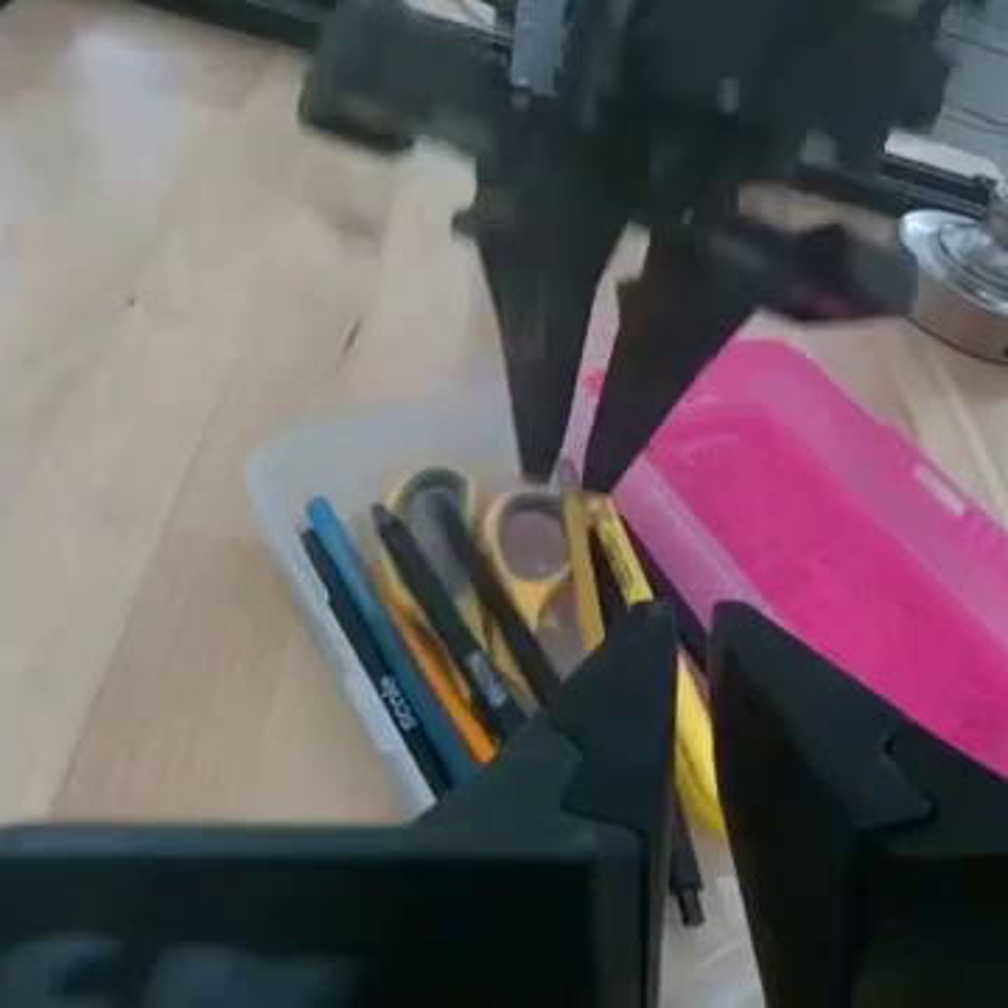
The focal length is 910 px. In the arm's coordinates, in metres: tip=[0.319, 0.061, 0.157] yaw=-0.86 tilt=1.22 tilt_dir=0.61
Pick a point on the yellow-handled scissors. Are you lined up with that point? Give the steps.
Yellow-handled scissors: pixel (508, 533)
Spot straight below the gripper: below the picture
Error right in the picture: about -0.005 m
Error up in the picture: about 0.172 m
Picture right, in the arm's axes = (cos(yaw), sin(yaw)) = (cos(-0.86), sin(-0.86)) = (0.652, -0.758)
Picture up, in the arm's axes = (-sin(yaw), cos(yaw)) = (0.758, 0.652)
Move = error right * picture right + error up * picture up = -0.005 * (0.652, -0.758) + 0.172 * (0.758, 0.652) = (0.127, 0.116) m
Target = tip + move = (0.319, 0.061) + (0.127, 0.116) = (0.446, 0.177) m
Length of the move = sqrt(0.127^2 + 0.116^2) = 0.172 m
Lined up (within 0.02 m)? 0.172 >= 0.02, so no
